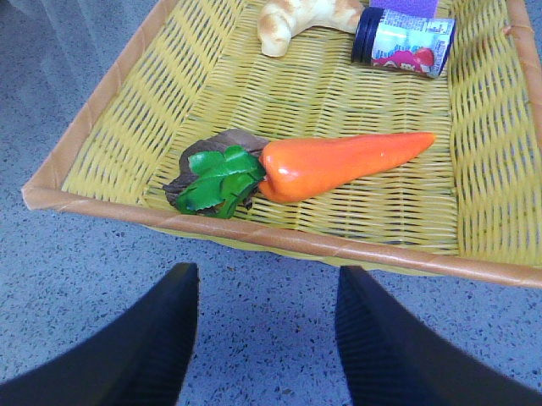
In this picture, how far from the camera is the spot at pixel (472, 208) in meters? Roughly is fine. Leave out the unit. -> 0.27
Between the spot at pixel (64, 63) and the spot at pixel (472, 208), how far is it in meters? Roughly is fine. Leave out the unit. -> 0.38
If I'm looking through this camera, how far away is the spot at pixel (373, 123) in meters? Roughly is fine. Leave out the unit. -> 0.34
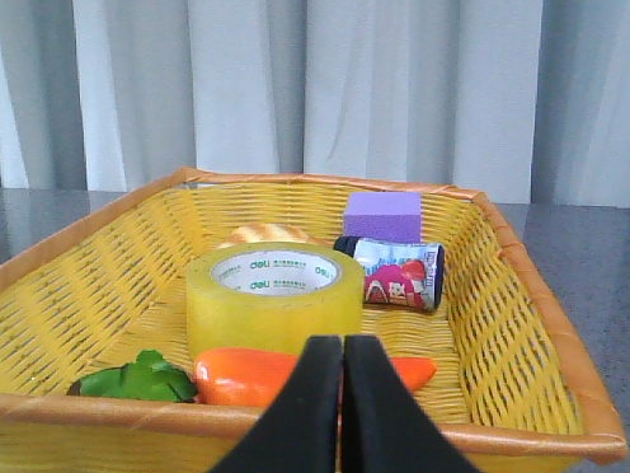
In this picture, how far from the camera is the spot at pixel (135, 380) in meters? Roughly is fine. Leave out the unit. -> 0.27
Between the spot at pixel (419, 167) and the spot at pixel (539, 90), how far is it in meters? Roughly is fine. Leave out the unit. -> 0.16
If I'm looking through this camera, how far away is the spot at pixel (521, 162) in meters? Roughly is fine. Leave out the unit. -> 0.73
